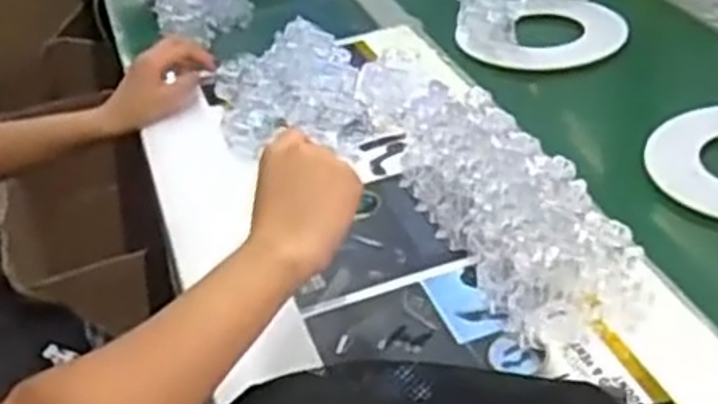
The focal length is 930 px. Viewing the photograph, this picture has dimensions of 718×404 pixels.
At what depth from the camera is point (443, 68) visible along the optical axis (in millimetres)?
980

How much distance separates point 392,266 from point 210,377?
0.26 metres

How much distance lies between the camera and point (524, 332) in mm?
647

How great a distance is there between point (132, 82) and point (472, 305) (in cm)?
45.9

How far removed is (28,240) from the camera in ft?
4.82

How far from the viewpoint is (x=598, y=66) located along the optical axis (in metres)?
1.03

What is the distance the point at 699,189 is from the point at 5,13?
1.66 meters

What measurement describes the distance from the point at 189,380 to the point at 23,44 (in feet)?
5.67

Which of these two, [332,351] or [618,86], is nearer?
[332,351]

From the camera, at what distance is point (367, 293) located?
719 mm

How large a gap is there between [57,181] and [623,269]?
1.07 metres

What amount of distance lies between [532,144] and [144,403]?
15.31 inches

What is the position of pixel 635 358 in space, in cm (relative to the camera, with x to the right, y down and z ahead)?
(18.9, 10.7, 62.5)

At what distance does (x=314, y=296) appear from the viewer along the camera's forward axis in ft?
2.38

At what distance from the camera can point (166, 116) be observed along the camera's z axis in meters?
0.97

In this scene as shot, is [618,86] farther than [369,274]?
Yes

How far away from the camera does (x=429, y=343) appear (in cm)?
66.7

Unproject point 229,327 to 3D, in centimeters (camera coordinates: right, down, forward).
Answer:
(-6.7, 6.7, 50.8)

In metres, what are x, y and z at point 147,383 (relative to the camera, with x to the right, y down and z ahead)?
(-0.103, 0.089, 0.475)

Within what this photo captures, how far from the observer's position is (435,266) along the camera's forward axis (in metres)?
0.73
